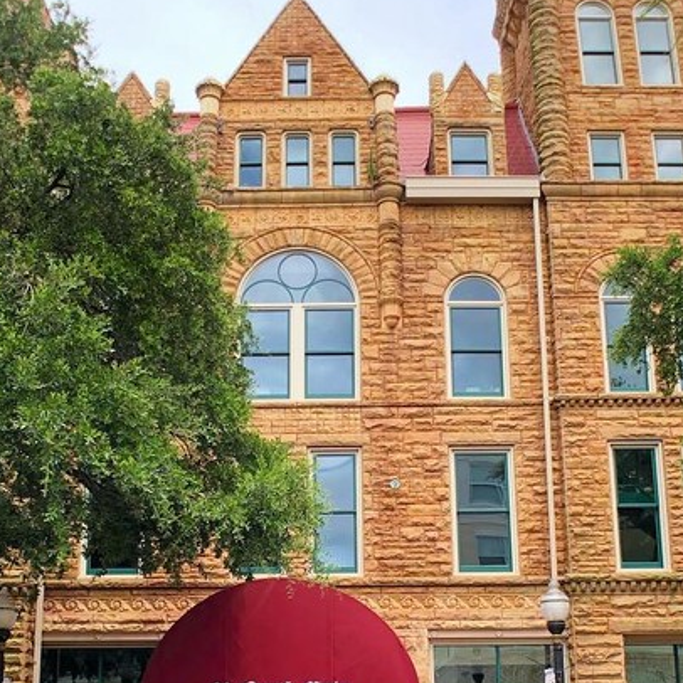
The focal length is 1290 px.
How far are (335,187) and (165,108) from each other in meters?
8.64

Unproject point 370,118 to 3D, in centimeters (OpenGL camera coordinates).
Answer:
(59, 451, -2602)

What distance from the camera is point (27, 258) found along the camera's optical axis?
15595mm

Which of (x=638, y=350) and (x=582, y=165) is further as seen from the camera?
(x=582, y=165)

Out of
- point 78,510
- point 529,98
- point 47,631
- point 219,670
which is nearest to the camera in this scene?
point 78,510

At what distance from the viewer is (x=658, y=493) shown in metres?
24.2

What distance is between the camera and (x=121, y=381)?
1456cm

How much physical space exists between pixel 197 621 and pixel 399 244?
858cm

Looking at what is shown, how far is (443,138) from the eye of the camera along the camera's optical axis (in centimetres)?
2639

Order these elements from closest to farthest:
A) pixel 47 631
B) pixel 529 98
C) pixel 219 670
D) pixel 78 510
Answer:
1. pixel 78 510
2. pixel 219 670
3. pixel 47 631
4. pixel 529 98

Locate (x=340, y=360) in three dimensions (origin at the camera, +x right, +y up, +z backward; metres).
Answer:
(-0.02, -0.37, -25.06)

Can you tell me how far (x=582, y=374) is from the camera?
80.6ft

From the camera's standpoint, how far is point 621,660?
76.2ft

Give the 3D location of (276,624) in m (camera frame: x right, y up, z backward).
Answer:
(-1.01, -4.39, -20.24)

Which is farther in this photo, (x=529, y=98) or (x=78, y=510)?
(x=529, y=98)

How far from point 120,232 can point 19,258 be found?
78.8 inches

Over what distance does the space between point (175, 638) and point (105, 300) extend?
6168mm

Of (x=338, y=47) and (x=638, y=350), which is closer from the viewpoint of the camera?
(x=638, y=350)

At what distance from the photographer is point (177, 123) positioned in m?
18.8

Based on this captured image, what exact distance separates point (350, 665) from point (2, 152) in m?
9.32

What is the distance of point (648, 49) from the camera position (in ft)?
88.4

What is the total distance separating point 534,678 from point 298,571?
466 centimetres

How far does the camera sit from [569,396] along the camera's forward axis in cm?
2435
